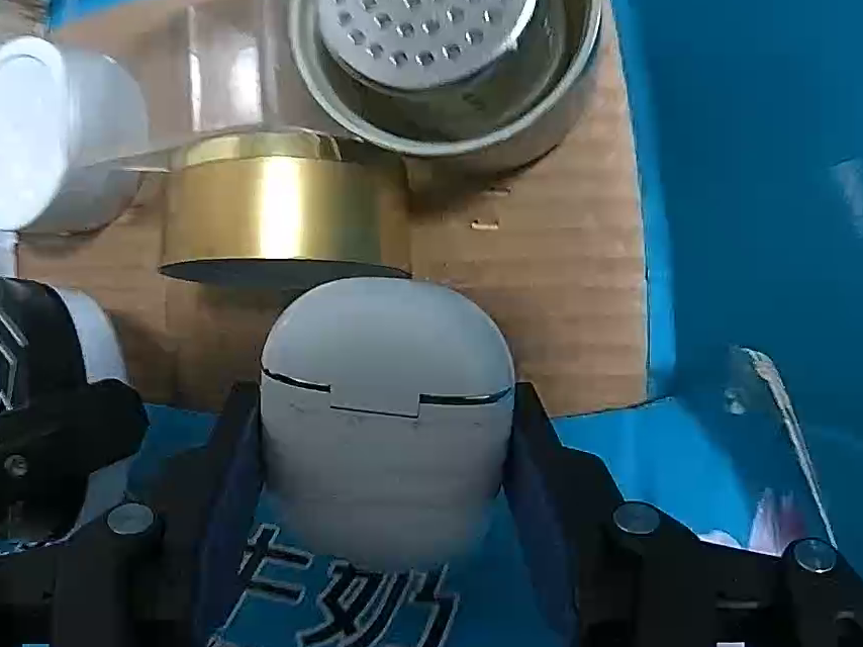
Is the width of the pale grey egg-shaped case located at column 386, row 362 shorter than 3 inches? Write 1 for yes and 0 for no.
1
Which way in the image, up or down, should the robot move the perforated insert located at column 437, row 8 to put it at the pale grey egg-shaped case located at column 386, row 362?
down
